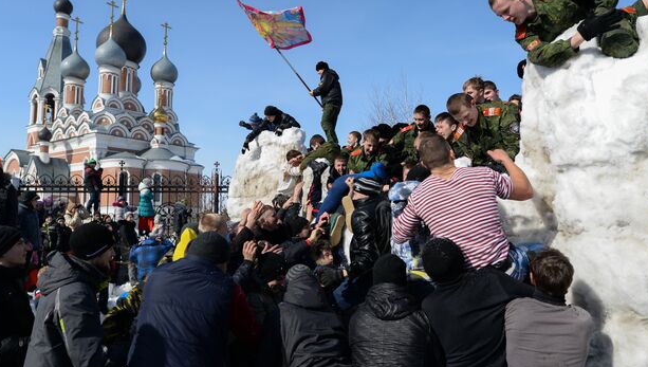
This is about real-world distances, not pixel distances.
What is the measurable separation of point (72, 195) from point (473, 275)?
28265 millimetres

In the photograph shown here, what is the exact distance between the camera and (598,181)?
265 cm

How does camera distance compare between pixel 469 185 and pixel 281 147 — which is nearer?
pixel 469 185

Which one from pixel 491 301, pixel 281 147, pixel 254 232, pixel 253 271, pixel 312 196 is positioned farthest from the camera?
pixel 281 147

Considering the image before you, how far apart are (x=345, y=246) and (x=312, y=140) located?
4807 millimetres

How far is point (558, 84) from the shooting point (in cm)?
285

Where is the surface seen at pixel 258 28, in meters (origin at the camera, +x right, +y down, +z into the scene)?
(-1.30, -3.08, 9.82)

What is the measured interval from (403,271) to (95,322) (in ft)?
5.48

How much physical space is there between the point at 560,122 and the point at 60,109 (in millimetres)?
52454

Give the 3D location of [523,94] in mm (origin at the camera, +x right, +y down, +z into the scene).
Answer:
(1342, -596, 3334)

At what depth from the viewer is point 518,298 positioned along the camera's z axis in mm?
2507

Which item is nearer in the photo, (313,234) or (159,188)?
(313,234)

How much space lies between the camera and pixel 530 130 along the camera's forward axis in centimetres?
325

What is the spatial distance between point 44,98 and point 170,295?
58.4 m

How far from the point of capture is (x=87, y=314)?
2.61 meters

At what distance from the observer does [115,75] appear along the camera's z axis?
46.9 meters

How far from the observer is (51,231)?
10000 mm

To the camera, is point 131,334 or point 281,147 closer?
point 131,334

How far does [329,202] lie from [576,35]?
259 centimetres

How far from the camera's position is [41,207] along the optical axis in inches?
508

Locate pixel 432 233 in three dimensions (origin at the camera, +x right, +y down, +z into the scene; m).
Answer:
(0.66, 0.30, 3.00)

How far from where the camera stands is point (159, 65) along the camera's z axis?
2012 inches

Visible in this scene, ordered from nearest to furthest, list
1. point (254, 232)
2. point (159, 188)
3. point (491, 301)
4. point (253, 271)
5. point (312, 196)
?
point (491, 301)
point (253, 271)
point (254, 232)
point (312, 196)
point (159, 188)
